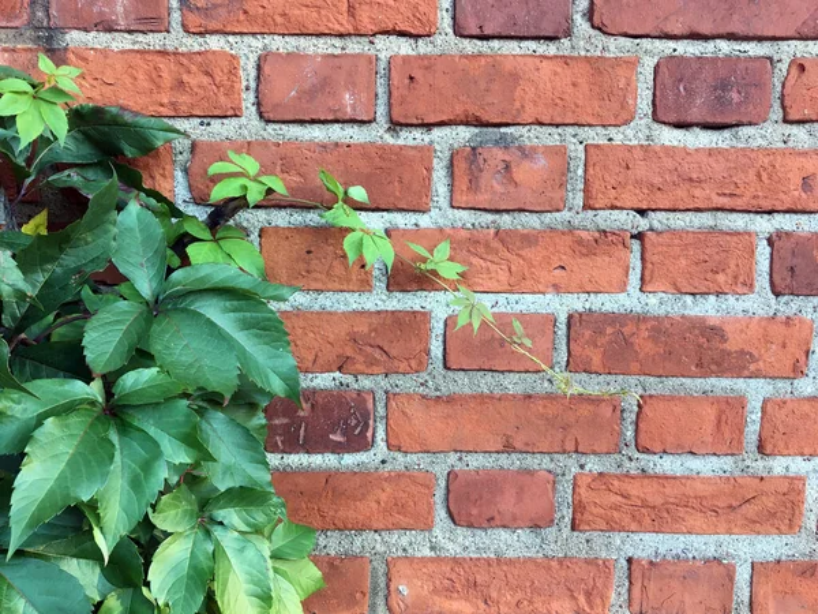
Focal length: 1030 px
depth of the red brick at (513, 90) (inches):
39.7
the ivy leaf at (59, 470) depth (from camera) (inches):
30.5
spatial distance the ivy leaf at (59, 470) to the red brick at (513, 90) (inches):
21.5
camera depth of pixel (588, 490) (inches):
41.8
3D dist pixel (734, 356) to pixel (588, 490) (inches):
7.9
